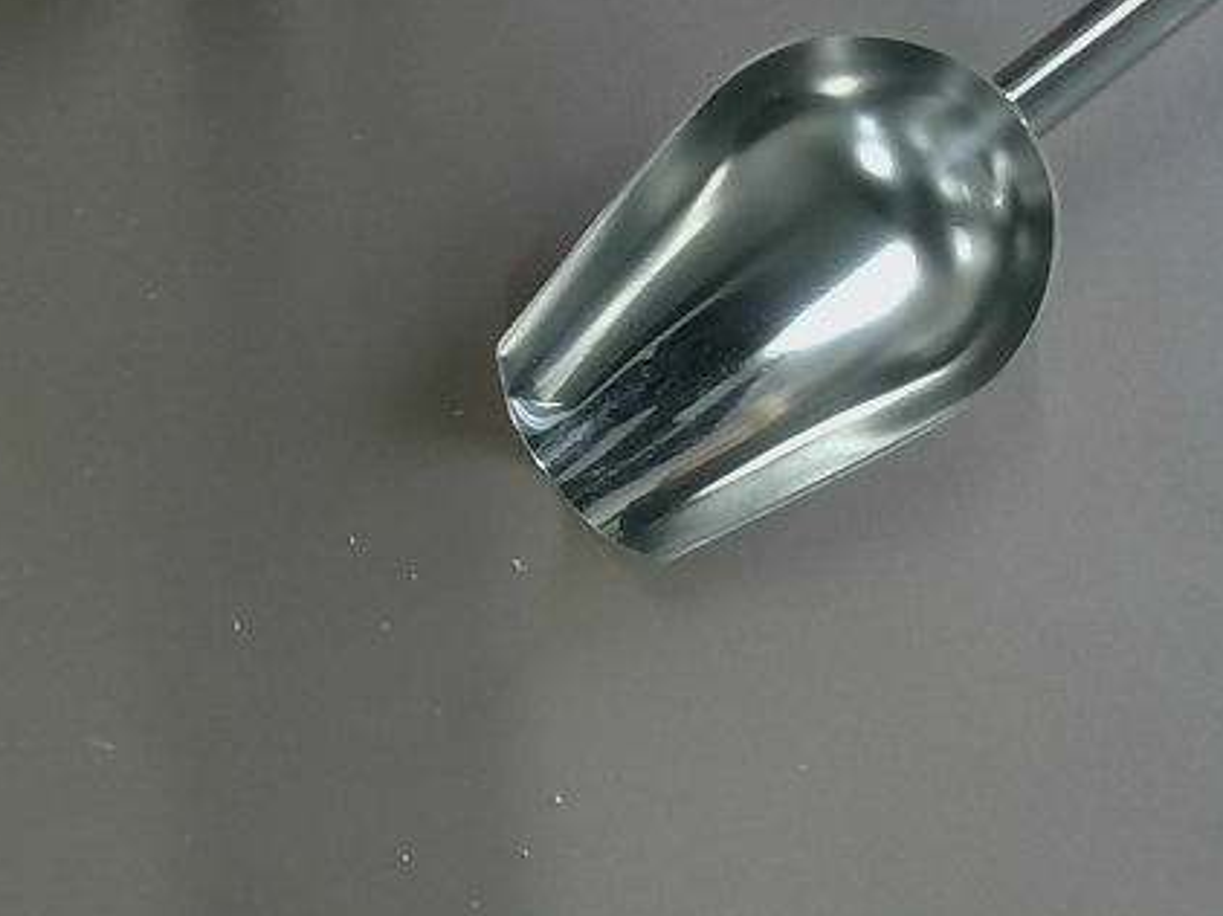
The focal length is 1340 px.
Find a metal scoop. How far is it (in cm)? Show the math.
Location: (821, 265)
Opposite edges: (822, 38), (1050, 266)
Size in the image = sqrt((1050 - 822)**2 + (266 - 38)**2) = 322 px
Real size ~ 7.6 cm
Depth = focal length * real size / size in the image = 1340 * 7.6 / 322 = 31.6 cm
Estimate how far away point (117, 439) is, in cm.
35.1
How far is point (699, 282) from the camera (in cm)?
32.9
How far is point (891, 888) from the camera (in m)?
0.35
